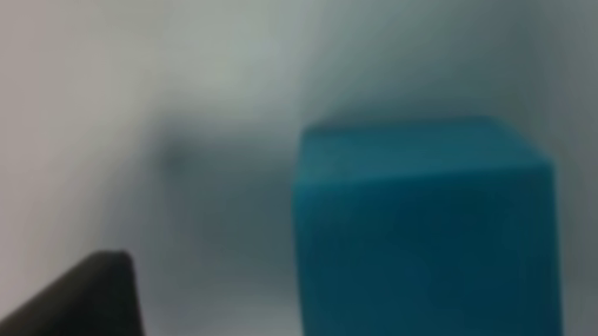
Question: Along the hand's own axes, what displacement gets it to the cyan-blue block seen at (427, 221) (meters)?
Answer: right 0.005; up 0.018; back 0.010

